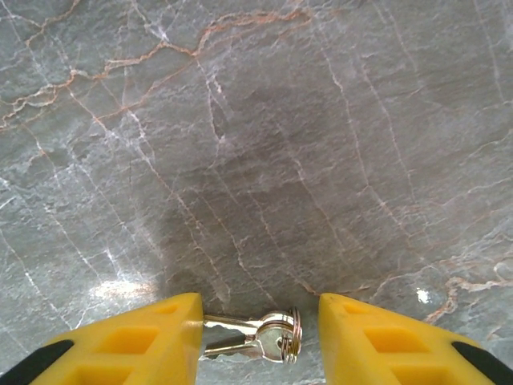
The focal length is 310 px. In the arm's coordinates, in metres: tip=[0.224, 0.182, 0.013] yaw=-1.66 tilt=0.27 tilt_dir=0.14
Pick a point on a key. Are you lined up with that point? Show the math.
Key: at (252, 335)
Spot straight below the gripper: (261, 305)
Offset right in the image ≈ -0.002 m
Offset up in the image ≈ -0.009 m
Image right, in the arm's axes = (cos(yaw), sin(yaw)) = (cos(-1.66), sin(-1.66)) = (-0.089, -0.996)
Image up, in the arm's axes = (-sin(yaw), cos(yaw)) = (0.996, -0.089)
Move = offset right * image right + offset up * image up = -0.002 * (-0.089, -0.996) + (-0.009) * (0.996, -0.089) = (-0.009, 0.003) m
New position = tip + move = (0.224, 0.182) + (-0.009, 0.003) = (0.215, 0.185) m
Length of the move = sqrt((-0.009)^2 + 0.003^2) = 0.009 m
Lined up (within 0.02 m)? 0.009 < 0.02, so yes
